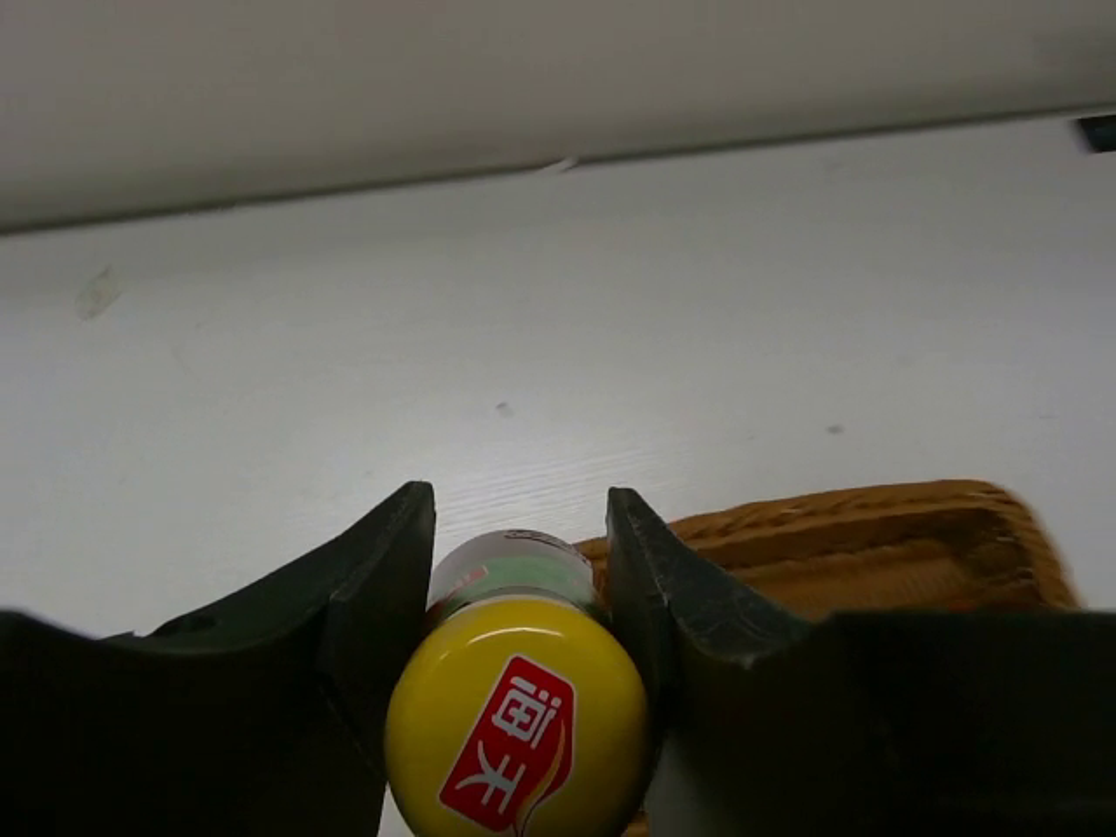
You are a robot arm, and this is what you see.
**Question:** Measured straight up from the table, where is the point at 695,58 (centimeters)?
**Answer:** 7.2

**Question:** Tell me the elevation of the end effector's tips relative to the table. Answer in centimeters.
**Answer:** 24.3

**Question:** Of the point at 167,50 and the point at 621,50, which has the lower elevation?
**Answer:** point at 621,50

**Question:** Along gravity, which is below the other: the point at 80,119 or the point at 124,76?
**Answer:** point at 80,119

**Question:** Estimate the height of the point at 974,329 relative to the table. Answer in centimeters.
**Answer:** 0.0

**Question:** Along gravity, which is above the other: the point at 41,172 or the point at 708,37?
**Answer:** point at 708,37

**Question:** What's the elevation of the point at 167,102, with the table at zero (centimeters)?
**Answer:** 7.8

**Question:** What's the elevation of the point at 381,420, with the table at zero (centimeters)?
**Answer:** 0.0

